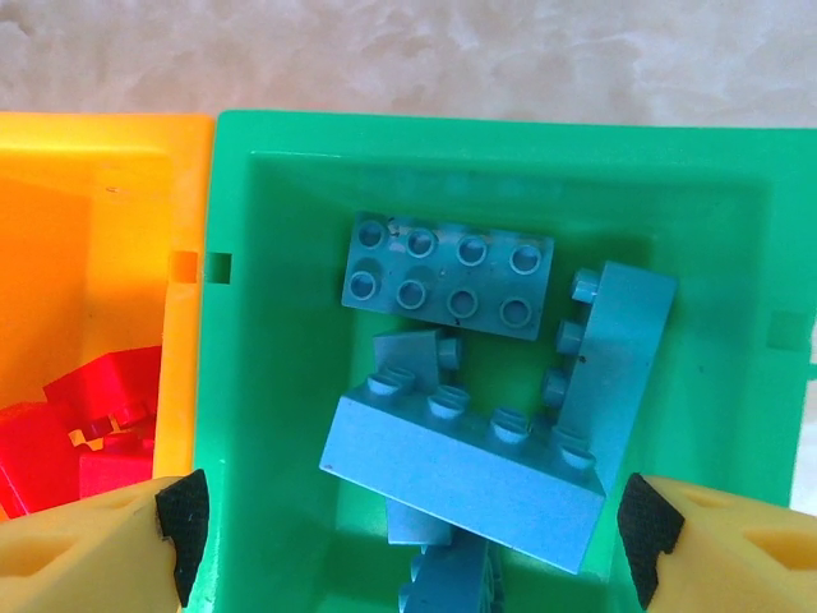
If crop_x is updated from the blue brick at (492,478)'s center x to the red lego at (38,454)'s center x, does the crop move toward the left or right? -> left
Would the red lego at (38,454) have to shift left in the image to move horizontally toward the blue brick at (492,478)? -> no
